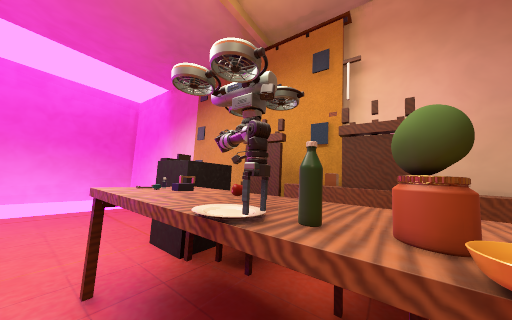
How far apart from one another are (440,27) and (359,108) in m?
1.06

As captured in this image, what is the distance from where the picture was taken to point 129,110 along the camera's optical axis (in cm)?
605.2

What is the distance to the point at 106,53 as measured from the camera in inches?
146.44

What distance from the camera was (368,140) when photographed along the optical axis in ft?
5.27

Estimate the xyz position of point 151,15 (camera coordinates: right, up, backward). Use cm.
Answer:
(-158.0, 218.4, -276.0)

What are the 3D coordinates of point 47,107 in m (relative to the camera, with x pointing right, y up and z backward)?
(-5.241, 1.320, -4.590)

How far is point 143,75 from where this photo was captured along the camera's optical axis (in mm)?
4492

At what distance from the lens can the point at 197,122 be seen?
13.053ft

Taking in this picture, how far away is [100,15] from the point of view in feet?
9.22

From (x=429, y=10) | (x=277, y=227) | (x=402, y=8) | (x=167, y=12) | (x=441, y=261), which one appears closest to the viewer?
(x=441, y=261)

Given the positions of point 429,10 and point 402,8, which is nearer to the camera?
point 429,10

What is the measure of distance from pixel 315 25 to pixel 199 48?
2.07 meters

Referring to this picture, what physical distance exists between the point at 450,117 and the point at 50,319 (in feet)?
6.72

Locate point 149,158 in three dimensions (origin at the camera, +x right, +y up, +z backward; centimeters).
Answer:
(-319.0, 4.5, -546.9)

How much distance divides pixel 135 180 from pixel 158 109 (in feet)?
7.88

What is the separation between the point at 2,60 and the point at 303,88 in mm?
6590

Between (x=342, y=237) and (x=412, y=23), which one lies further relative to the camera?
(x=412, y=23)

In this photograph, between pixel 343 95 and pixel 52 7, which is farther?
pixel 52 7

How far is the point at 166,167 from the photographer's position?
2.27 metres

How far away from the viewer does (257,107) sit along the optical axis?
1.04 m

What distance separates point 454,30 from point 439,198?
8.625ft

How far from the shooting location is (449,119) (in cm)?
39.1

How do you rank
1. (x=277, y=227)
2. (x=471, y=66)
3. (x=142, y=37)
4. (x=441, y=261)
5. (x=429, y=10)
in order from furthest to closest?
1. (x=142, y=37)
2. (x=429, y=10)
3. (x=471, y=66)
4. (x=277, y=227)
5. (x=441, y=261)
